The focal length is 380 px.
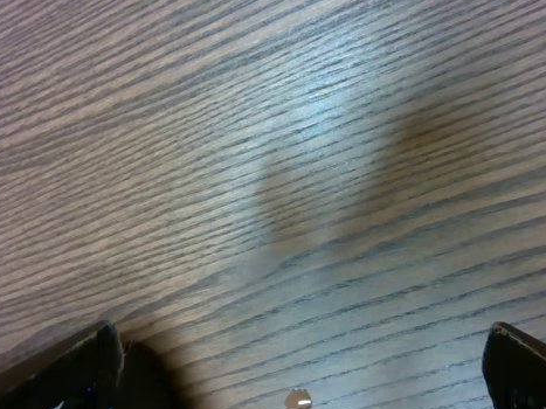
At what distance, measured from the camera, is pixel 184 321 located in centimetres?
19.5

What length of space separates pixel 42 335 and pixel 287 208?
162 millimetres

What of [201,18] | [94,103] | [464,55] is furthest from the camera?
[94,103]

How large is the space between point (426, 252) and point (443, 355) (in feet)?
0.16

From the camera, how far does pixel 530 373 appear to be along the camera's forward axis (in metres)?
0.07

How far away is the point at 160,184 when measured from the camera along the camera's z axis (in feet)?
0.59

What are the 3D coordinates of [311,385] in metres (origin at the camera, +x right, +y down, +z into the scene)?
(0.019, 0.089, 0.185)

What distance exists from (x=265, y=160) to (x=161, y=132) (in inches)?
1.96

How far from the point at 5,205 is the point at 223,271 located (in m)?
0.12

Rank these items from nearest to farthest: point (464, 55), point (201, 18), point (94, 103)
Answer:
1. point (464, 55)
2. point (201, 18)
3. point (94, 103)

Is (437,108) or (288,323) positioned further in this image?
(288,323)

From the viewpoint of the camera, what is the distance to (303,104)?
15.7cm

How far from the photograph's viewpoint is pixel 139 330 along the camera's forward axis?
20.3cm

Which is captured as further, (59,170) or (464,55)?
(59,170)

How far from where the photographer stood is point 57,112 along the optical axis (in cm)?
18.6

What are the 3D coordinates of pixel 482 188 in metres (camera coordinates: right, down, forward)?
(0.084, -0.006, 0.146)

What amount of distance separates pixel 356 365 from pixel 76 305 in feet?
0.49

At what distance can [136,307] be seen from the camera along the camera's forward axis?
0.658ft

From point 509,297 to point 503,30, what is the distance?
106 mm

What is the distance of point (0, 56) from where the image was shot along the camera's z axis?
0.19 metres

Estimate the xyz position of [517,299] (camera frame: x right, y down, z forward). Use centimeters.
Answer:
(10.3, 4.0, 15.1)

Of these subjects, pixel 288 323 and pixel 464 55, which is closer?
pixel 464 55

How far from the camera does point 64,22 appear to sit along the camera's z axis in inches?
6.90
